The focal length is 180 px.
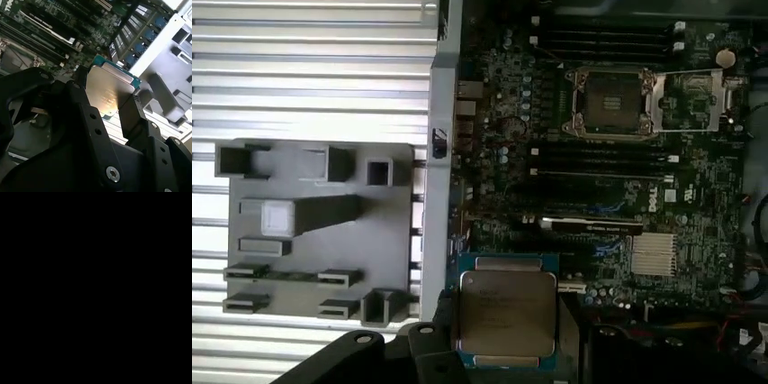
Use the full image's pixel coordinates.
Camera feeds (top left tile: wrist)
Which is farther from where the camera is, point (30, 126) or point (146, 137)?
point (30, 126)

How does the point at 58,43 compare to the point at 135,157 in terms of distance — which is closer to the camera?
the point at 135,157

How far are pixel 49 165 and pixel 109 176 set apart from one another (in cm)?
2.2

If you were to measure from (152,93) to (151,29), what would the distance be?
232 millimetres

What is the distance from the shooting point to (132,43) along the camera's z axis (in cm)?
25.2

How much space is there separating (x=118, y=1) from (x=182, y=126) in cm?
40.0

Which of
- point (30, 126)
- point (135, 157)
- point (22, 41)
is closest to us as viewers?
point (135, 157)

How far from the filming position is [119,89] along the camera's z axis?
0.143 meters

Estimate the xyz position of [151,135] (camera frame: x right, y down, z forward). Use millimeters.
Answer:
(33, 23, 102)

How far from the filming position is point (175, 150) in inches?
4.17

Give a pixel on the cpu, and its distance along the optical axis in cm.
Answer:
[109, 92], 14.3 cm

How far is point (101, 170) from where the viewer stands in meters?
0.061

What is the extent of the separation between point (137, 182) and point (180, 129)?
0.520 metres

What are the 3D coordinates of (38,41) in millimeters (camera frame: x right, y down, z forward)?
(-115, -109, 354)

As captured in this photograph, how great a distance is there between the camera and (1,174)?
5.8 centimetres

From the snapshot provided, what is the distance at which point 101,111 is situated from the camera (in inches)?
6.08

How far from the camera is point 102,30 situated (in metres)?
0.345

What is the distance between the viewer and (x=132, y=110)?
0.136 m
